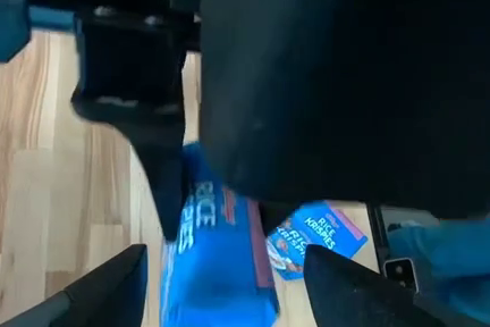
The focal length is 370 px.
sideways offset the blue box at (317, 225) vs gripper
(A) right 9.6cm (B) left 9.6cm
(A)
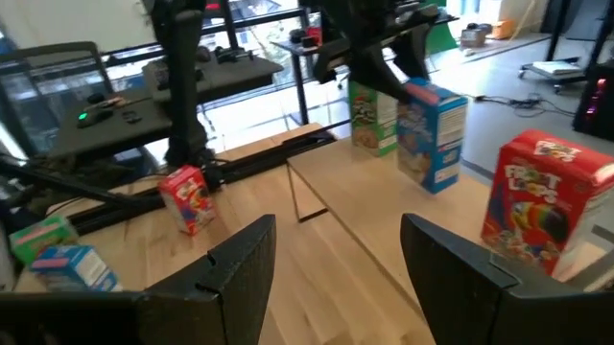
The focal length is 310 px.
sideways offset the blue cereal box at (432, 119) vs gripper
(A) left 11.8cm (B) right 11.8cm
(B)
